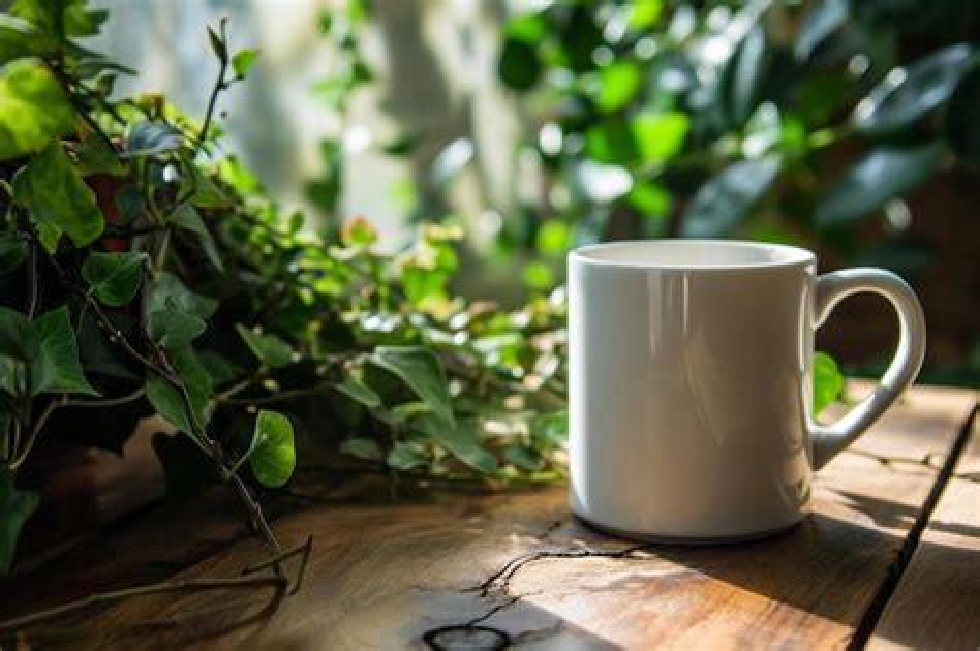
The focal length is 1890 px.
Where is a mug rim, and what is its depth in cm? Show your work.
Position in the image: (683, 242)
Opposite edges: (569, 253), (815, 255)
Span in the image = √((815 - 569)² + (255 - 253)²) = 246 px
Real span ≈ 8.6 cm
Depth = focal length × real span / span in the image = 1890 × 8.6 / 246 = 66.1 cm
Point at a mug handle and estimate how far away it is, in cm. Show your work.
Position in the image: (896, 368)
Opposite edges: (825, 463), (885, 271)
Span in the image = √((885 - 825)² + (463 - 271)²) = 201 px
Real span ≈ 7.0 cm
Depth = focal length × real span / span in the image = 1890 × 7.0 / 201 = 65.8 cm
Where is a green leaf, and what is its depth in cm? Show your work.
Position in the image: (877, 182)
Opposite edges: (815, 218), (941, 143)
Span in the image = √((941 - 815)² + (218 - 143)²) = 147 px
Real span ≈ 8.6 cm
Depth = focal length × real span / span in the image = 1890 × 8.6 / 147 = 110.6 cm
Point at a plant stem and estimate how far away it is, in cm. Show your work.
Position in the image: (189, 408)
Opposite edges: (48, 255), (280, 577)
Span in the image = √((280 - 48)² + (577 - 255)²) = 397 px
Real span ≈ 12.3 cm
Depth = focal length × real span / span in the image = 1890 × 12.3 / 397 = 58.6 cm
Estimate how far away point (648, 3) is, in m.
1.238
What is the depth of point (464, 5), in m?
1.232
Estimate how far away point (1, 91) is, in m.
0.515
